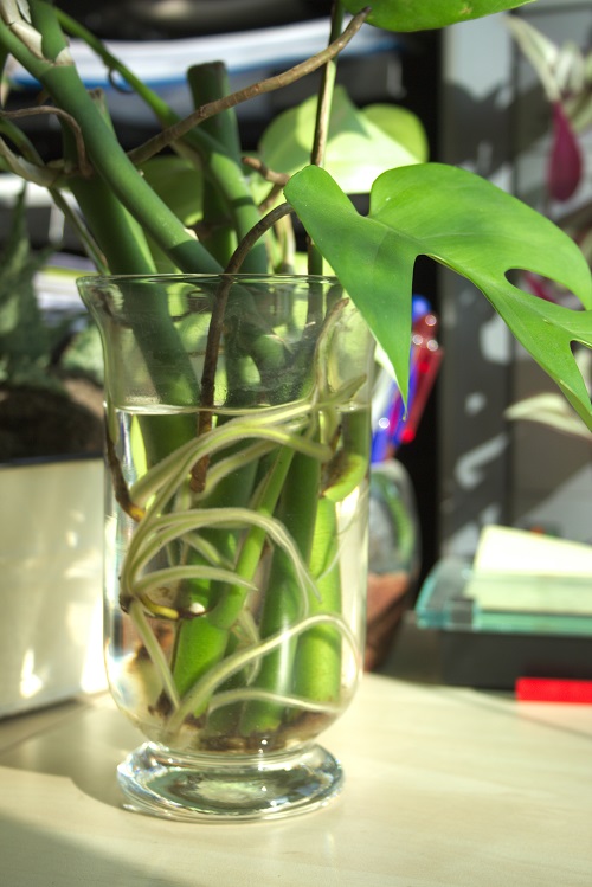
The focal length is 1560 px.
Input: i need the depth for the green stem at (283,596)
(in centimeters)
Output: Maybe 56.2 cm.
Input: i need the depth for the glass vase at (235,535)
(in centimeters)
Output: Maybe 55.6 cm.
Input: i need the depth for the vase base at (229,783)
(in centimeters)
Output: Maybe 57.3 cm.
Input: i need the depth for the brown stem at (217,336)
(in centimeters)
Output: Maybe 53.5 cm.
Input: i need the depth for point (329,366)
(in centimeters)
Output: Maybe 56.2 cm.
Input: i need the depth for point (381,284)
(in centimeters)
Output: Maybe 47.5 cm.
